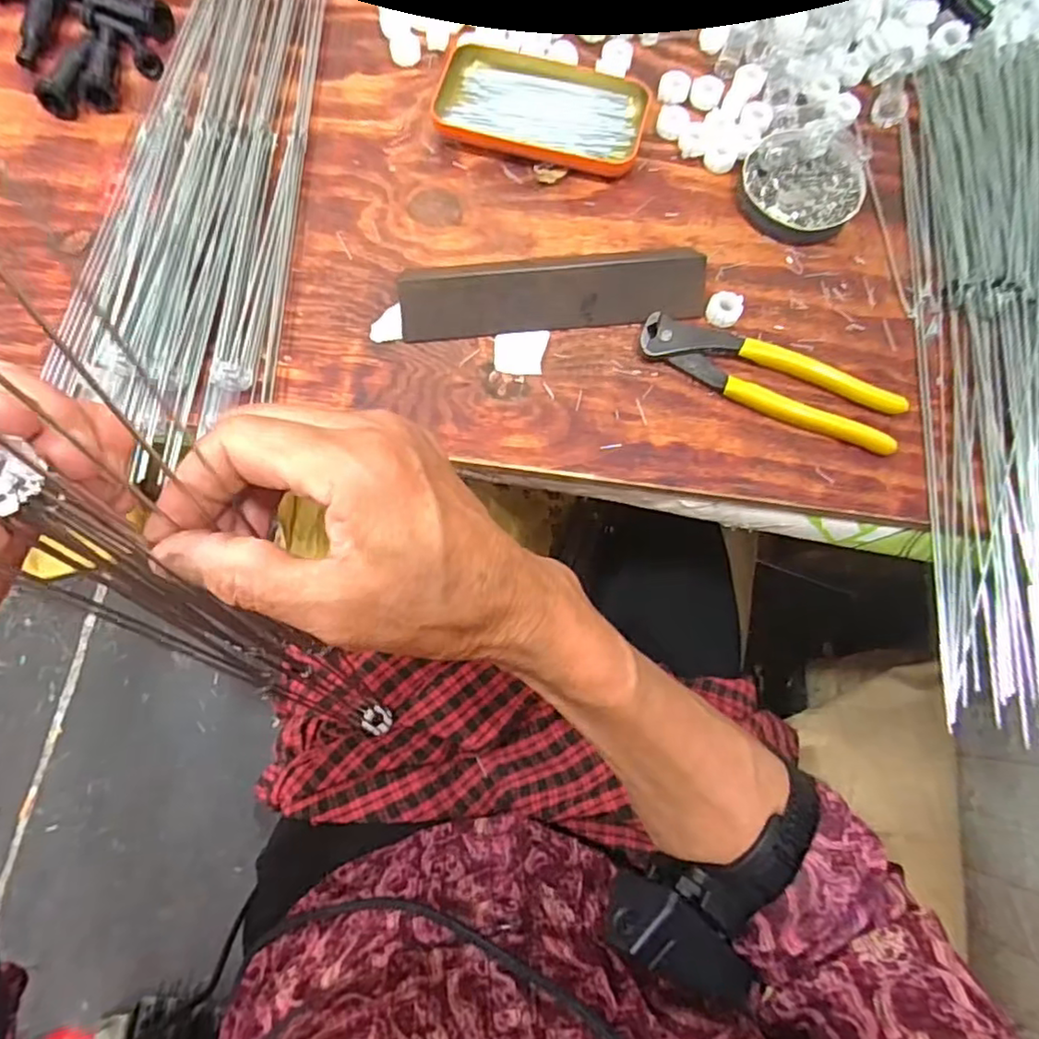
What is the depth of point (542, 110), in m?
0.444
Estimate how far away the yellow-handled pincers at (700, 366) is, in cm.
40.1
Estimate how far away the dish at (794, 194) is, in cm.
44.2
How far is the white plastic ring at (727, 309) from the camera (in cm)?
41.8
